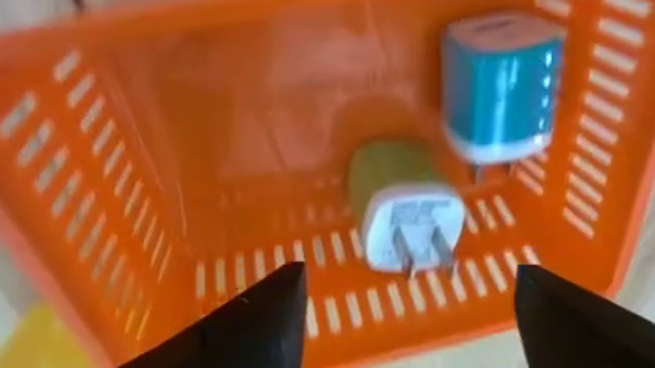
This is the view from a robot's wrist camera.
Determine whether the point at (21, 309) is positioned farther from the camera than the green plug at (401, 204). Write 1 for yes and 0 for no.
1

